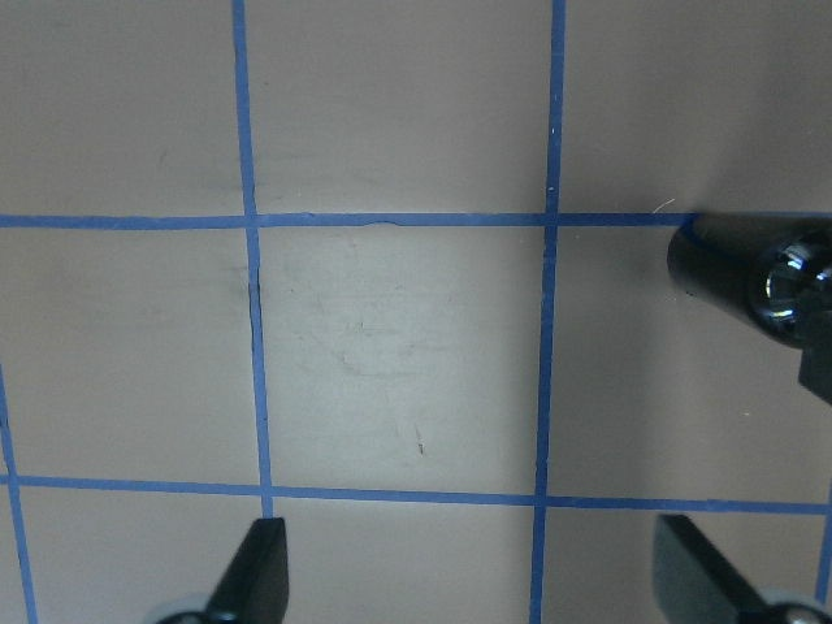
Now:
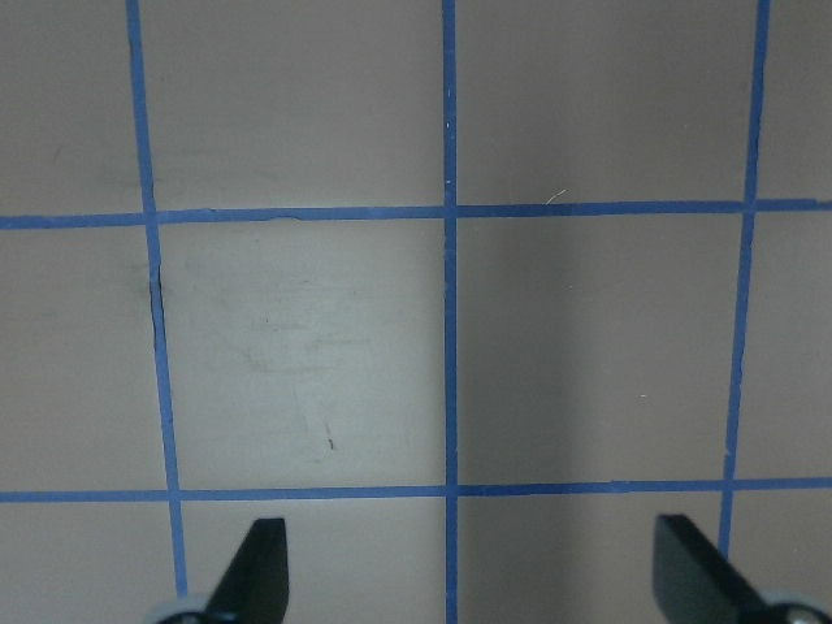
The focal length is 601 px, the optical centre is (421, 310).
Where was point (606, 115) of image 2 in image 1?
[722, 120]
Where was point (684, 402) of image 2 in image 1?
[790, 422]
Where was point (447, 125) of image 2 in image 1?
[552, 130]
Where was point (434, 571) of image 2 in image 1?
[519, 579]
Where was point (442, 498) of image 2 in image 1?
[531, 508]
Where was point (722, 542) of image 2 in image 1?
[822, 567]
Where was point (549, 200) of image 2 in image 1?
[656, 209]
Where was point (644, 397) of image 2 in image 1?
[747, 415]
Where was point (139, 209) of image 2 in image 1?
[241, 212]
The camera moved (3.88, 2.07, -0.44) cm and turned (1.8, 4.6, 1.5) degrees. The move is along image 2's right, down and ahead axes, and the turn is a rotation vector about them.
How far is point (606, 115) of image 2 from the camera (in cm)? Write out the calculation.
In image 1: (722, 120)
Lens distortion: small
With the camera's turn undone = (722, 120) rotated by (-1.8, -4.6, -1.5) degrees = (657, 140)
Disparity in x = 657 - 606 = 51 px
Pixels from centre = 657 - 421 = 236 px
Depth = (focal length × move right - pixels from centre × move ahead) / disparity = (601 × 3.88 - 236 × (-0.44)) / 51 = (2331.88 - (-103.84)) / 51 = 2435.72 / 51 = 47.8 cm
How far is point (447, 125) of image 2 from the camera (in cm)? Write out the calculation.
In image 1: (552, 130)
Lens distortion: small
With the camera's turn undone = (552, 130) rotated by (-1.8, -4.6, -1.5) degrees = (497, 150)
Disparity in x = 497 - 447 = 50 px
Pixels from centre = 497 - 421 = 76 px
Depth = (focal length × move right - pixels from centre × move ahead) / disparity = (601 × 3.88 - 76 × (-0.44)) / 50 = (2331.88 - (-33.44)) / 50 = 2365.32 / 50 = 47.3 cm
